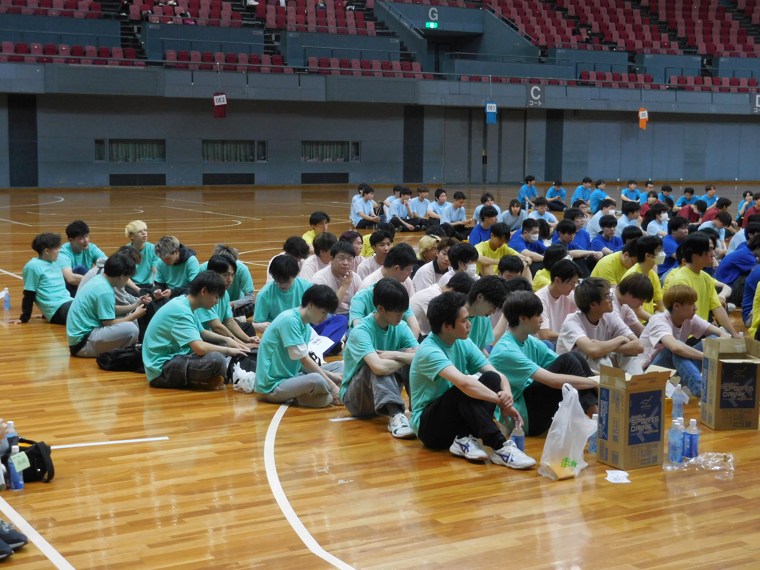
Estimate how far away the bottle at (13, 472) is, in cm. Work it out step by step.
Edges: (14, 445), (16, 490)
Physical size ≈ 21.4 cm
Apparent size = √((16 − 14)² + (490 − 445)²) = 45 px
Focal length ≈ 1140 px
Distance from the camera = focal length × physical size ÷ apparent size = 1140 × 21.4 ÷ 45 = 542.1 cm
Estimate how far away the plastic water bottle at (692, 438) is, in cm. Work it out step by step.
Edges: (693, 418), (690, 458)
Physical size ≈ 21.4 cm
Apparent size = √((693 − 690)² + (458 − 418)²) = 40 px
Distance from the camera = focal length × physical size ÷ apparent size = 1140 × 21.4 ÷ 40 = 609.9 cm
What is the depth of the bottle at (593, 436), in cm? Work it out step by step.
Edges: (594, 413), (591, 453)
Physical size ≈ 21.4 cm
Apparent size = √((594 − 591)² + (453 − 413)²) = 40 px
Distance from the camera = focal length × physical size ÷ apparent size = 1140 × 21.4 ÷ 40 = 609.9 cm
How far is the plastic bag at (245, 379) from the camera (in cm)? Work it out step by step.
Edges: (238, 362), (238, 389)
Physical size ≈ 18.1 cm
Apparent size = 389 − 362 = 27 px
Distance from the camera = focal length × physical size ÷ apparent size = 1140 × 18.1 ÷ 27 = 764.2 cm
